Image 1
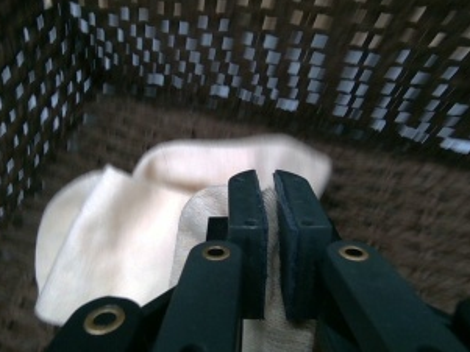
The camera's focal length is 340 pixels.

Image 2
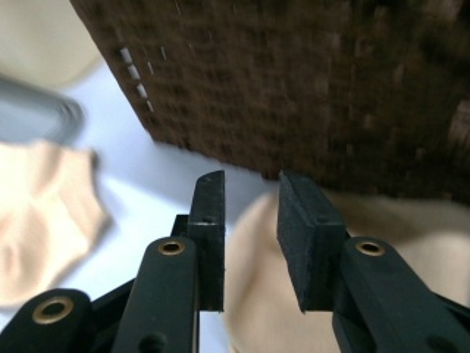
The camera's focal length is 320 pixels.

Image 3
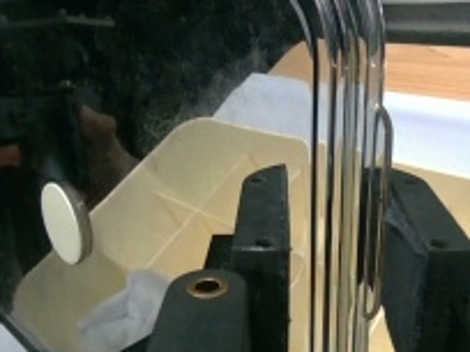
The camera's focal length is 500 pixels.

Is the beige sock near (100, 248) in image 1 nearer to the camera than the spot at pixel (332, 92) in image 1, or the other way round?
beige sock near (100, 248) in image 1

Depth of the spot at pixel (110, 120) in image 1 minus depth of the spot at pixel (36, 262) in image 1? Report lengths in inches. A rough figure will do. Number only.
2

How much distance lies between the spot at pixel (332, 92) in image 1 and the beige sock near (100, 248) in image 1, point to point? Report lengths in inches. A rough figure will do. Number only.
6

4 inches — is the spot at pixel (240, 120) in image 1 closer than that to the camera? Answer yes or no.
No

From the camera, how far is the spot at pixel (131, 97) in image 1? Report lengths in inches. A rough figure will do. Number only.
10

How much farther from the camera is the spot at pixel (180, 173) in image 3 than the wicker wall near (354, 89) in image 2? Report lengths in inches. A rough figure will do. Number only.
4

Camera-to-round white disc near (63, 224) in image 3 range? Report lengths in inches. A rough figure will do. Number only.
10

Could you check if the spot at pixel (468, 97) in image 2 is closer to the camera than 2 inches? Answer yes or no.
No

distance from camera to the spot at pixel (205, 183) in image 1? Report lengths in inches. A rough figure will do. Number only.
7

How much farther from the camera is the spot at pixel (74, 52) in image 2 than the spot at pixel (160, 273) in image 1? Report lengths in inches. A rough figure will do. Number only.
3

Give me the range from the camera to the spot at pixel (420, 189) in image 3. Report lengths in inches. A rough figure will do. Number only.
4

